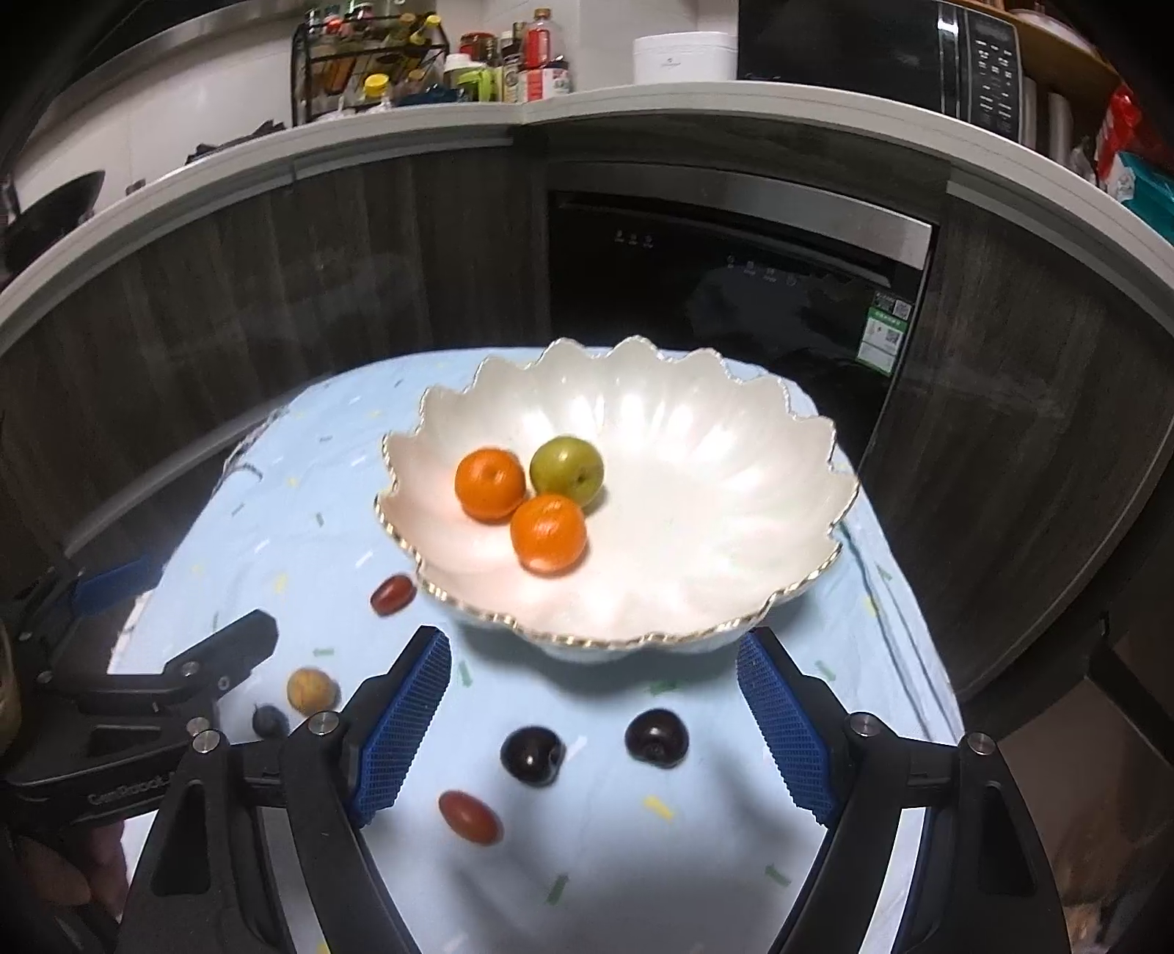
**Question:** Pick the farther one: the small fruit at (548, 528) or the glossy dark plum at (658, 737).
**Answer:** I think the small fruit.

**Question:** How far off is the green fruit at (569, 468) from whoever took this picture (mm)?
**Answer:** I'd say 270 mm.

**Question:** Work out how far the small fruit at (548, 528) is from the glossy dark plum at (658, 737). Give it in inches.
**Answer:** ~4.9 in

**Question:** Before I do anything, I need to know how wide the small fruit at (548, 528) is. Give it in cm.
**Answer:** Just about 4.3 cm.

